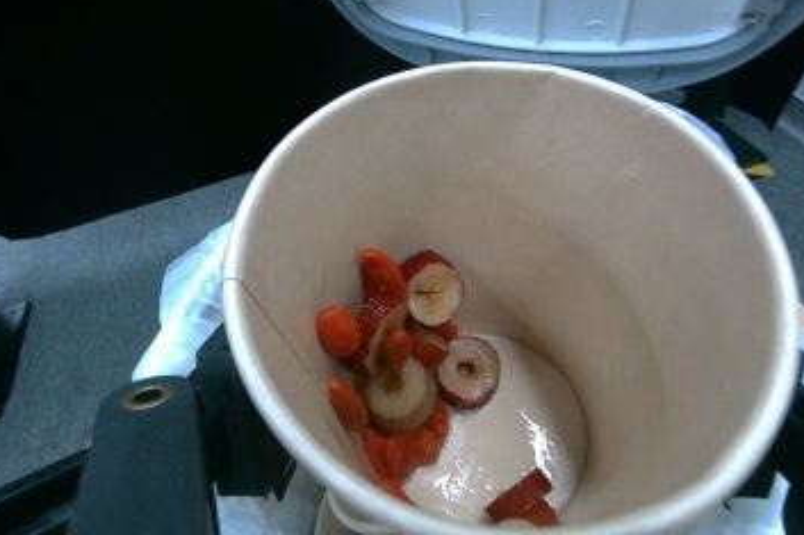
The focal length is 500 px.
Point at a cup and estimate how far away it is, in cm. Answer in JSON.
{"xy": [509, 297], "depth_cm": 16.6}
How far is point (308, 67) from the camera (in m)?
1.165
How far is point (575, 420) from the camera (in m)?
0.157
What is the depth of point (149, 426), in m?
0.060
